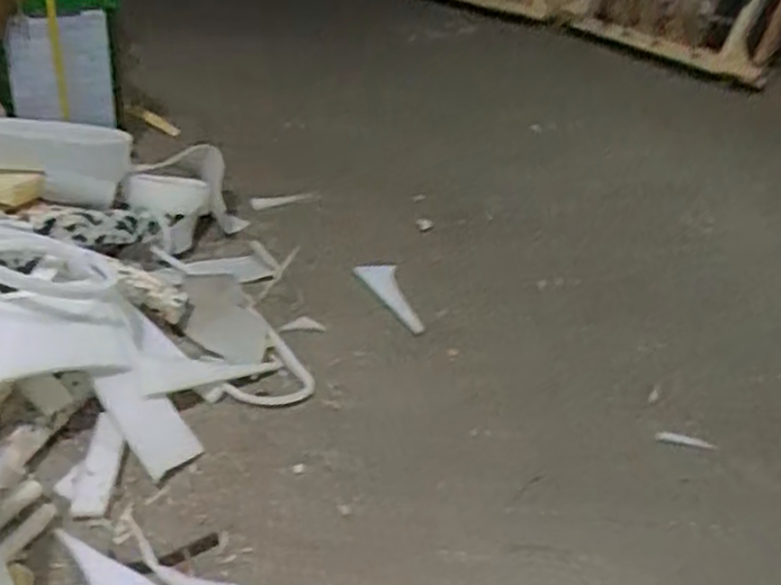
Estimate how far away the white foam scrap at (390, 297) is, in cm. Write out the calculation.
Endpoints: (357, 266), (422, 333)
True size: about 15.0 cm
Apparent size = sqrt((422 - 357)^2 + (333 - 266)^2) = 93 px
Focal length: about 760 px
Depth = focal length * true size / apparent size = 760 * 15.0 / 93 = 122.6 cm
